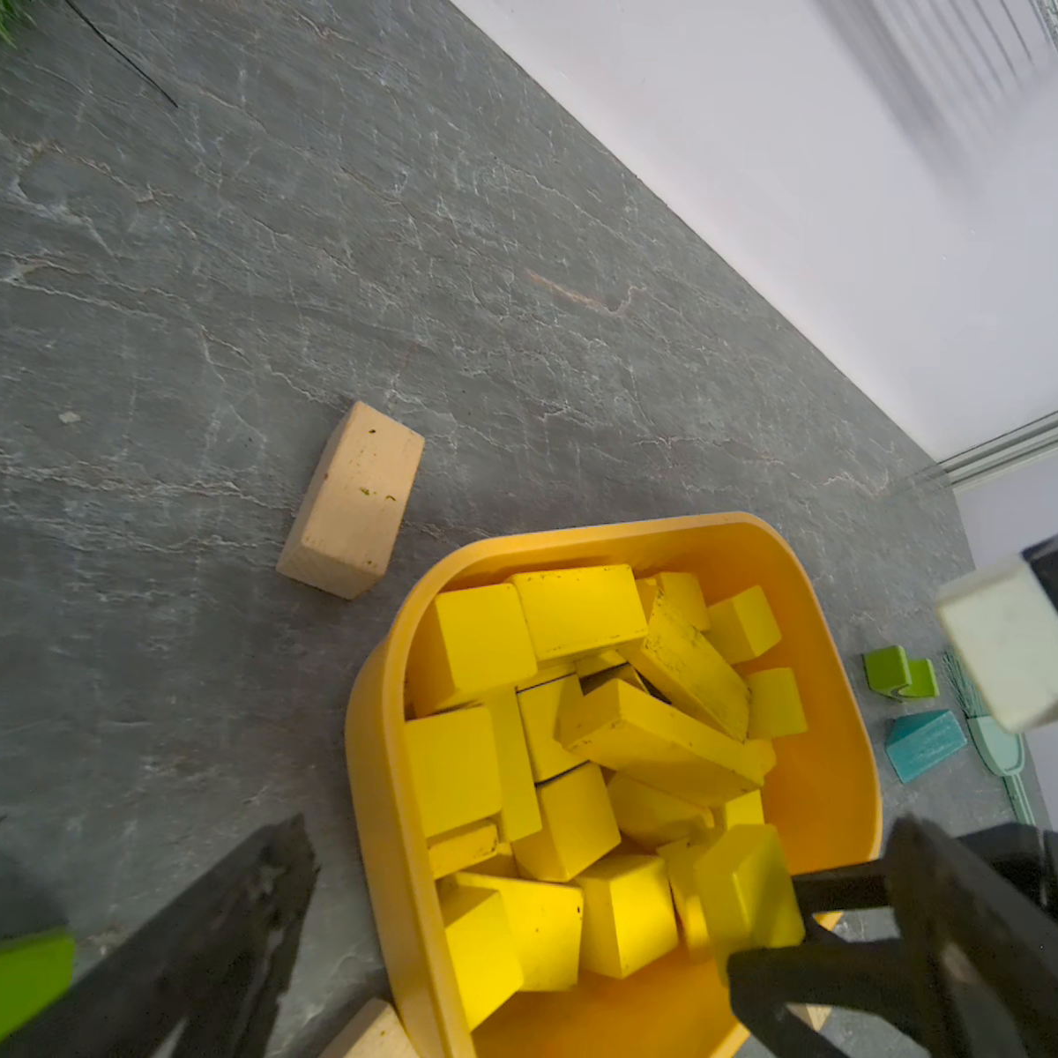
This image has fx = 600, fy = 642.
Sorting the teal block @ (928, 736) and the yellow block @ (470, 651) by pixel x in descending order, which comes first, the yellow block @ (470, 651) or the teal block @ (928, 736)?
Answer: the teal block
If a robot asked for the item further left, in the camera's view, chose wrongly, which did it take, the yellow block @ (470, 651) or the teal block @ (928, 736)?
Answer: the teal block
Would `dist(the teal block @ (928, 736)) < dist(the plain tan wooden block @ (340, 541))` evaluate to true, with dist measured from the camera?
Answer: no
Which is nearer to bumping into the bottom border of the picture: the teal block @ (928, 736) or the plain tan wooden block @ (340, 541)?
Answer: the teal block
